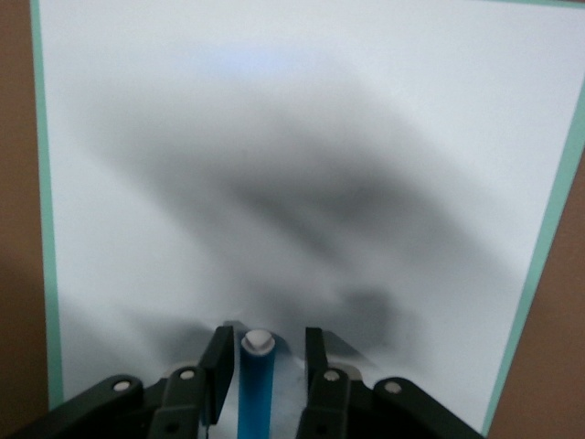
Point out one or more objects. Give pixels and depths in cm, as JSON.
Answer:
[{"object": "slim blue marker", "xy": [257, 389], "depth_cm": 15.9}]

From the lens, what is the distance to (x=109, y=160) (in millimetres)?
152

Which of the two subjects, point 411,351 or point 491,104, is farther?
point 411,351

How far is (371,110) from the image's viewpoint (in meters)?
0.14

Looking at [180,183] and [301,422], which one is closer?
[301,422]

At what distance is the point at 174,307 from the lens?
6.52 inches

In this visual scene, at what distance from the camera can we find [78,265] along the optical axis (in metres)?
0.17

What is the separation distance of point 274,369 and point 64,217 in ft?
0.40

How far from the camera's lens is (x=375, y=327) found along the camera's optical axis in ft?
0.52

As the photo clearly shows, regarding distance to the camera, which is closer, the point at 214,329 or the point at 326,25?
the point at 326,25

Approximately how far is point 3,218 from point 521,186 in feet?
0.75

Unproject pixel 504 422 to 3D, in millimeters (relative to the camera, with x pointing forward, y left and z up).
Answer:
(168, -100, -97)

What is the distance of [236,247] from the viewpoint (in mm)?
156

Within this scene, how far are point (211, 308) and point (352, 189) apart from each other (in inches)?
3.31

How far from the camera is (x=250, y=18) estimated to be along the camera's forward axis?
0.14 meters

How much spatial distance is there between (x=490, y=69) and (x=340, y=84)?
5.6 centimetres

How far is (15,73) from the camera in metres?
0.15

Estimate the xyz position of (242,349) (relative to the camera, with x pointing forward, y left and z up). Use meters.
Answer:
(0.157, 0.023, -0.057)
